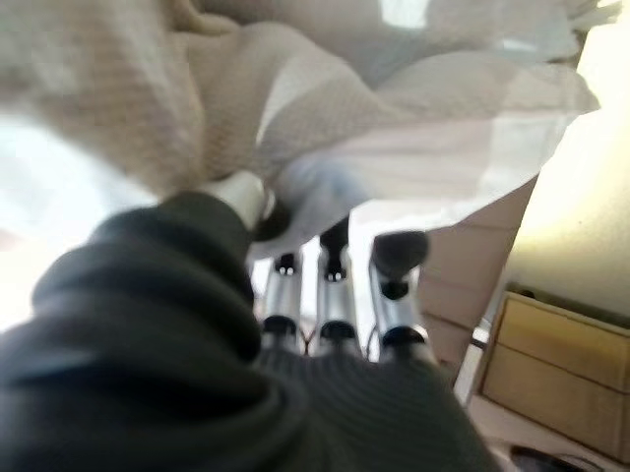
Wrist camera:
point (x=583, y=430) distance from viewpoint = 610 mm
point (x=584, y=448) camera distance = 595 mm
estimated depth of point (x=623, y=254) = 651 mm
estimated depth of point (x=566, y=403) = 646 mm
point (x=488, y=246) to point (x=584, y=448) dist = 436 mm
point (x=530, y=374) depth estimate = 701 mm
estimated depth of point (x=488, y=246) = 598 mm
